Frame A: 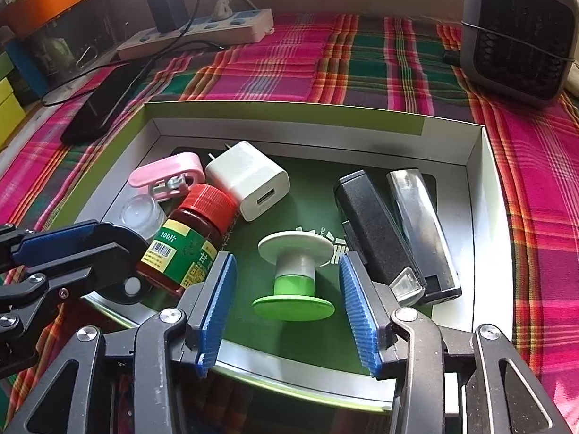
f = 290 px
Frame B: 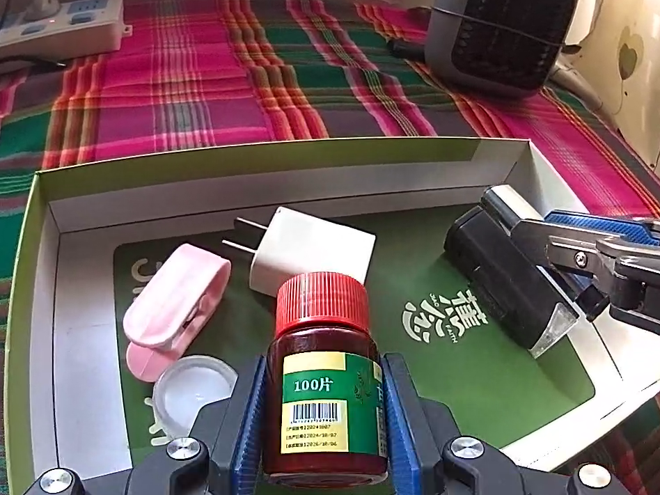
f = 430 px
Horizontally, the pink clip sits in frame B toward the left.
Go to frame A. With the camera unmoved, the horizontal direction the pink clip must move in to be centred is right.
